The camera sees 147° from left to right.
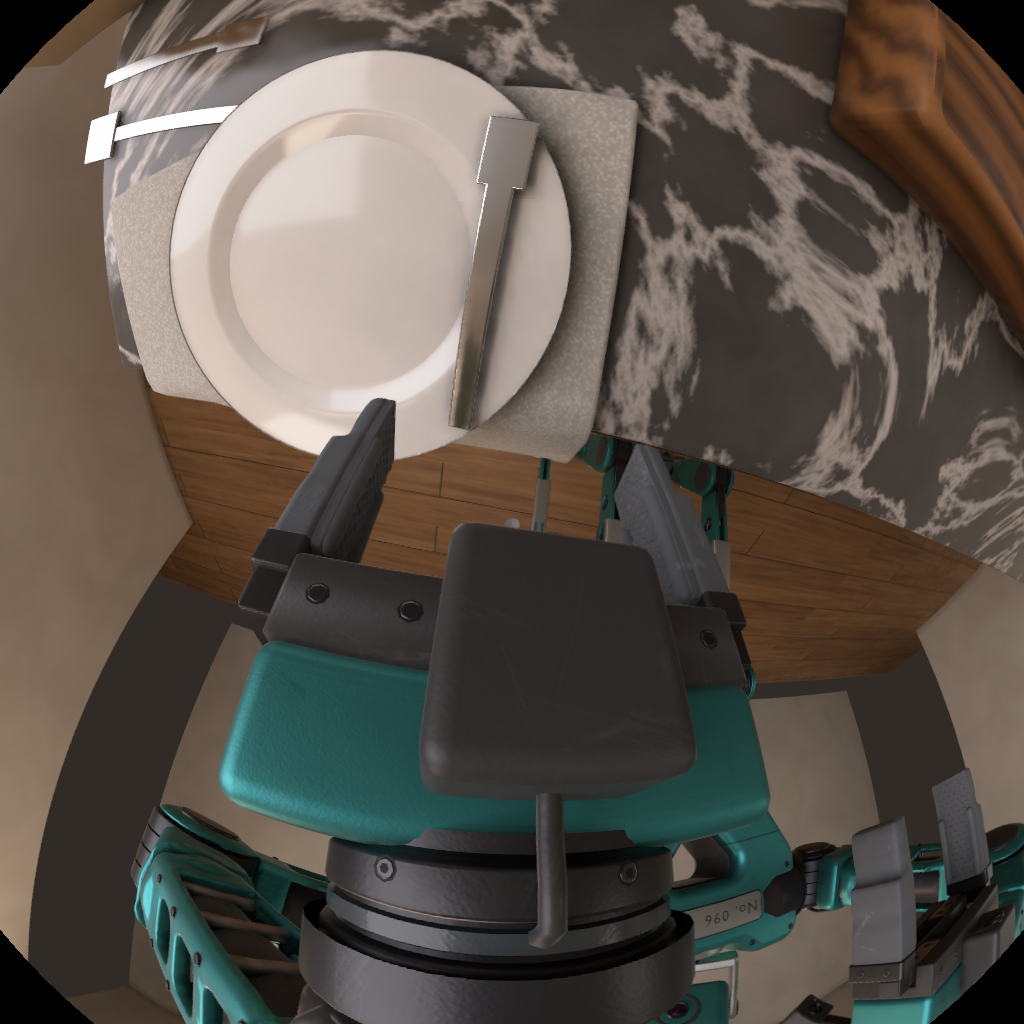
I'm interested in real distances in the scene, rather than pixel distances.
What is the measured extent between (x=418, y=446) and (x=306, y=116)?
235mm

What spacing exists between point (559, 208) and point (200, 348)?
0.264m

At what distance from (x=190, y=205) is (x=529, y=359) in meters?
0.261

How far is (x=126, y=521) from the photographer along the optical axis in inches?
40.92

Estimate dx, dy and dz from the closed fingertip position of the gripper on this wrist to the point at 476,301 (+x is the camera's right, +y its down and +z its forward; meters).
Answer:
(-0.020, -0.090, 0.039)

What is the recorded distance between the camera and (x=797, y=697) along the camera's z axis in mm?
2509

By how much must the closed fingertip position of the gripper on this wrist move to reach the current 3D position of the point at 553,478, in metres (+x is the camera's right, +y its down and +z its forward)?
(0.128, -0.079, 1.069)

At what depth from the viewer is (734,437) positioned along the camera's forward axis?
10.62 inches

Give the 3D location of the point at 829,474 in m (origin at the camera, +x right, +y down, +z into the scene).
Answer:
(0.289, -0.034, 0.281)

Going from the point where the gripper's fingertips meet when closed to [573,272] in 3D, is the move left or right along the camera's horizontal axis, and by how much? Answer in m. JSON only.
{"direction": "right", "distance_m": 0.035}

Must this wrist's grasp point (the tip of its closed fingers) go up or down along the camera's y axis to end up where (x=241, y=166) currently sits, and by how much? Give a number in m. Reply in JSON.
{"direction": "up", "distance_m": 0.184}

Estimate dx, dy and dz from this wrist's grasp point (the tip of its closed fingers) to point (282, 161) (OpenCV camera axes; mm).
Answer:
(-137, -184, -14)

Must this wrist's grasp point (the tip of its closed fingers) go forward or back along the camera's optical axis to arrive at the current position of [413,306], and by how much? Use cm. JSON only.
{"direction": "forward", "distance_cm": 5.6}

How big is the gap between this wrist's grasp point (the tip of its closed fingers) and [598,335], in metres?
0.119

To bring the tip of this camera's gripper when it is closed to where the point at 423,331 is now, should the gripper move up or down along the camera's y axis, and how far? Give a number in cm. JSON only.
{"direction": "up", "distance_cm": 8.6}

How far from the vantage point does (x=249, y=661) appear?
201.1cm

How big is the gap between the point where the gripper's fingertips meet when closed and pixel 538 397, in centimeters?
10.9

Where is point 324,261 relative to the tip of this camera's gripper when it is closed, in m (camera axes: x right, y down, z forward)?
(-0.115, -0.128, 0.035)

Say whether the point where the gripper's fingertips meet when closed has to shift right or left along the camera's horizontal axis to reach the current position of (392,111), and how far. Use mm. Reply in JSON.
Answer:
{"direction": "left", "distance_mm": 63}

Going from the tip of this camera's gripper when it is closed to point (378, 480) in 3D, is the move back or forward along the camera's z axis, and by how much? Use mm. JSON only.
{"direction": "back", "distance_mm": 22}
